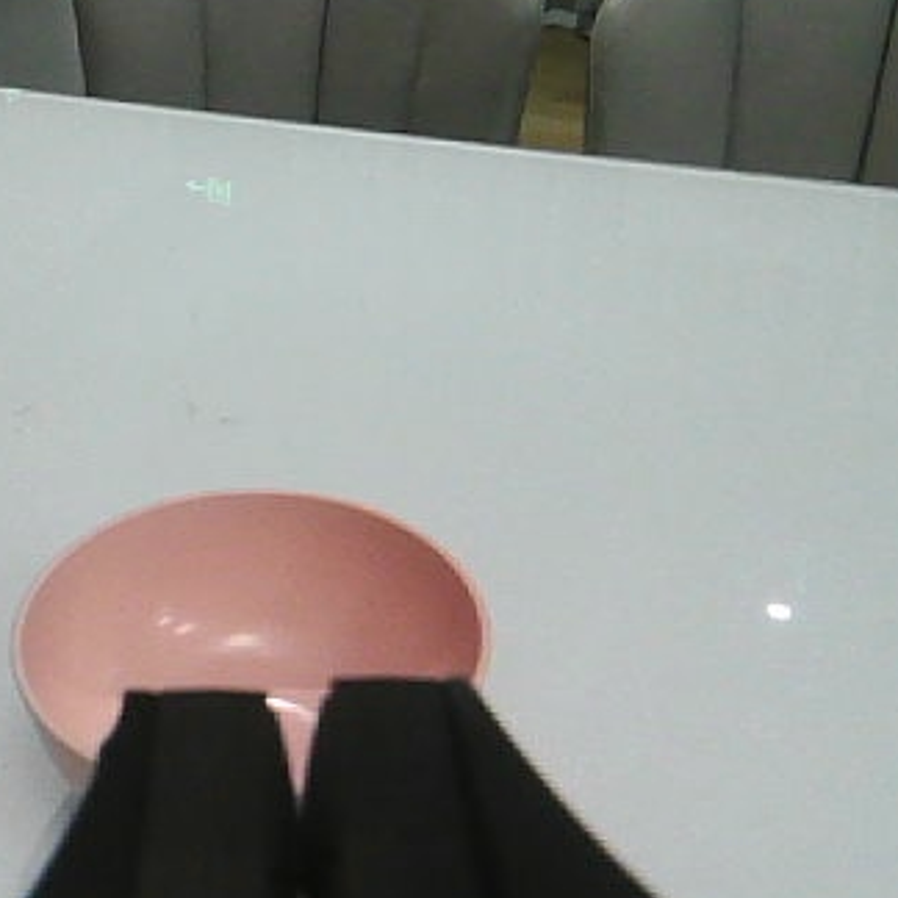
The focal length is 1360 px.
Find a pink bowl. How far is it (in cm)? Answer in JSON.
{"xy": [278, 597], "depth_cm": 43.9}
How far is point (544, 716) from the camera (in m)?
0.434
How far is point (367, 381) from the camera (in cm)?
62.5
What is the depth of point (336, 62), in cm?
139.0
